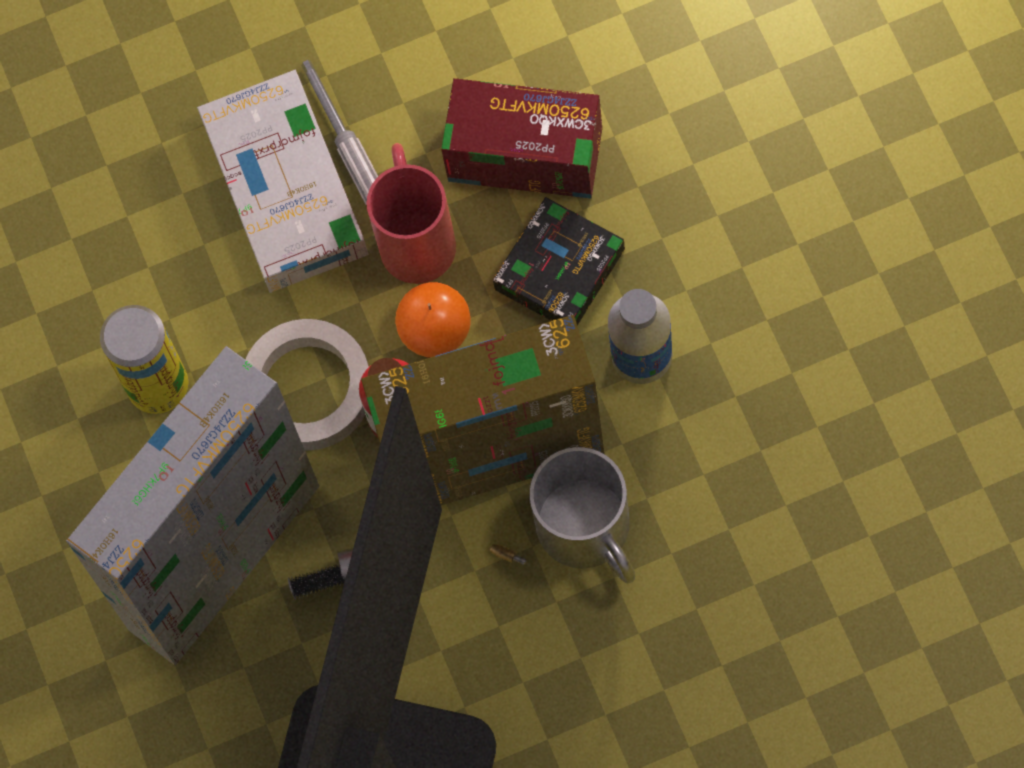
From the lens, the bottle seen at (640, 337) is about 9.0 feet away.
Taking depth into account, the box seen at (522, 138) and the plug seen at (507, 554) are 1.1 feet apart.
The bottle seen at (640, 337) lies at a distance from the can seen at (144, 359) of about 1.3 feet.
